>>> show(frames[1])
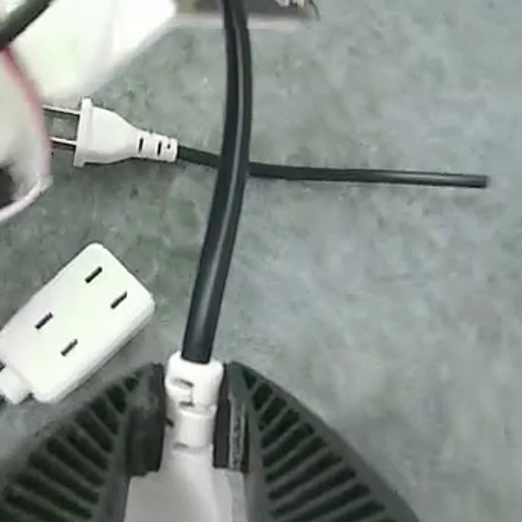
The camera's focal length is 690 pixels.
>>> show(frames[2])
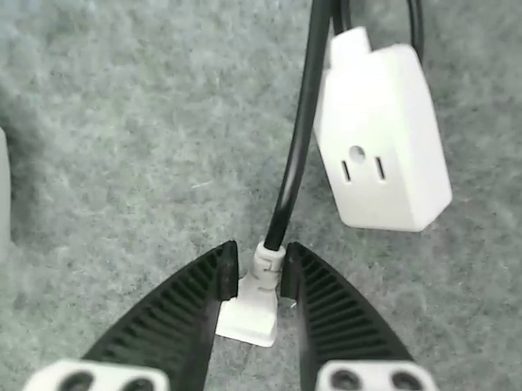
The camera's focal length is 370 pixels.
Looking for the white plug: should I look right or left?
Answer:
right
